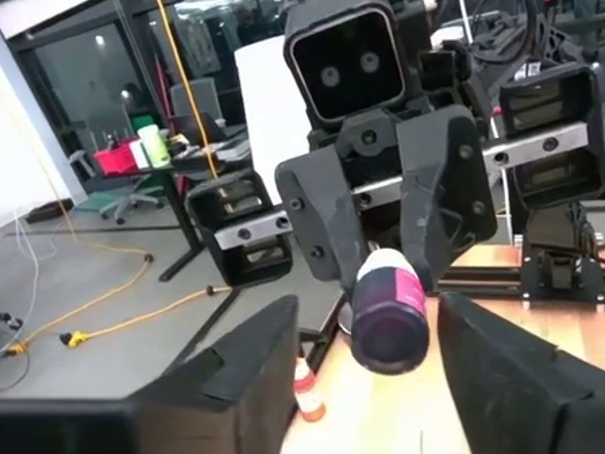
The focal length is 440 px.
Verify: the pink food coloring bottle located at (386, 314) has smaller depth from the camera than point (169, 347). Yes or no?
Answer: Yes
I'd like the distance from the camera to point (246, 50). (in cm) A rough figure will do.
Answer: I'd estimate 54 cm.
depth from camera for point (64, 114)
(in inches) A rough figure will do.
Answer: The camera is 203 in from point (64, 114).
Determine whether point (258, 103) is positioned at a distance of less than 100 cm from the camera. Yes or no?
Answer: Yes
